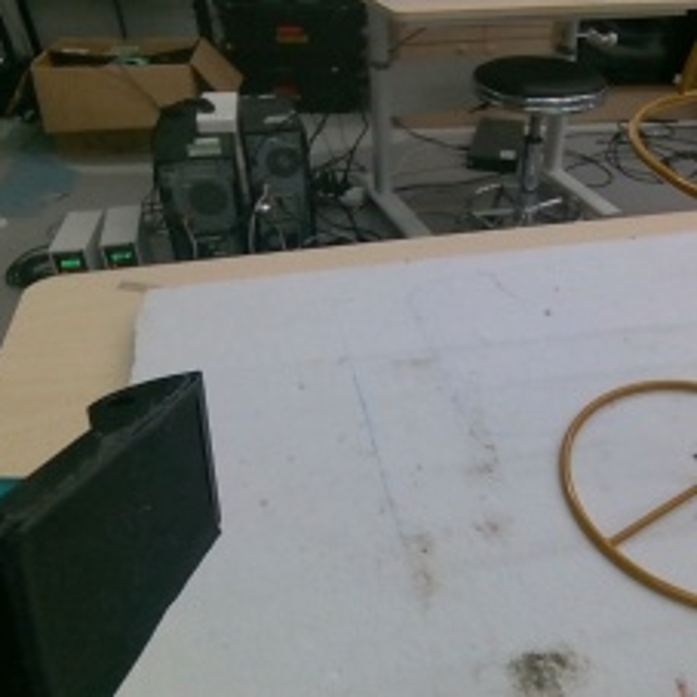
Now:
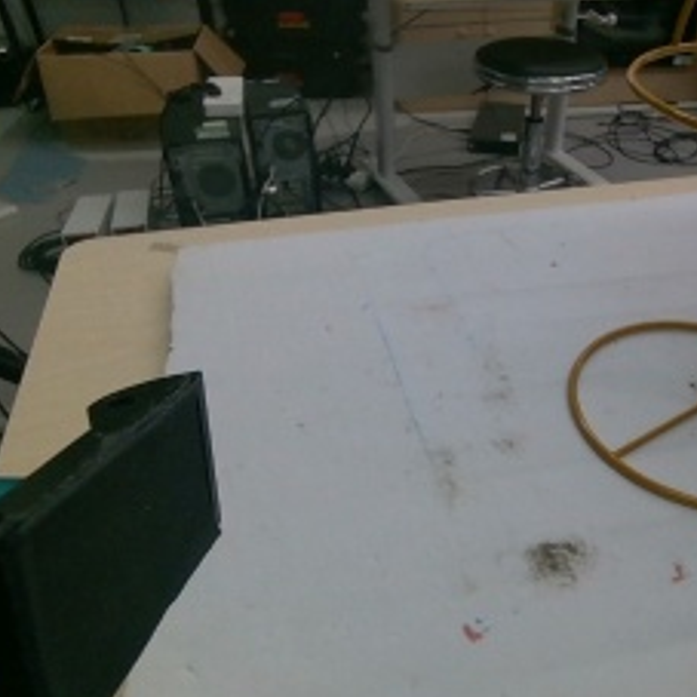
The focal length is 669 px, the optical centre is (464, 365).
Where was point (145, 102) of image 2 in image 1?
[140, 115]
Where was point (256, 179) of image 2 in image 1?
[250, 195]
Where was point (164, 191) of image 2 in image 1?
[155, 207]
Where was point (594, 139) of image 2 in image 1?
[593, 157]
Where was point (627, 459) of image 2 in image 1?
[624, 547]
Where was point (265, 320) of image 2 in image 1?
[232, 375]
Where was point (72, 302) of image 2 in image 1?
[27, 349]
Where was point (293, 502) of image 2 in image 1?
[248, 598]
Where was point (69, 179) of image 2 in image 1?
[61, 192]
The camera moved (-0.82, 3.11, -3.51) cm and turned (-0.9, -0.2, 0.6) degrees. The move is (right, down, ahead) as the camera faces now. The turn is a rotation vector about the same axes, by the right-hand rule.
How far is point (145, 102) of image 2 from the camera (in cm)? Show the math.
Same point in image 1: (140, 115)
Lens distortion: small
Without the rotation = (140, 115) rotated by (0.9, 0.2, -0.6) degrees = (138, 107)
Parallax in x = 138 - 145 = -7 px, too small to triangulate
Estimated depth ≈ 228.3 cm
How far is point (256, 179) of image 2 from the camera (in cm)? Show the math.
Same point in image 1: (250, 195)
Lens distortion: small
Without the rotation = (250, 195) rotated by (0.9, 0.2, -0.6) degrees = (250, 186)
Parallax in y = 186 - 179 = 7 px, too small to triangulate
Estimated depth ≈ 163.9 cm
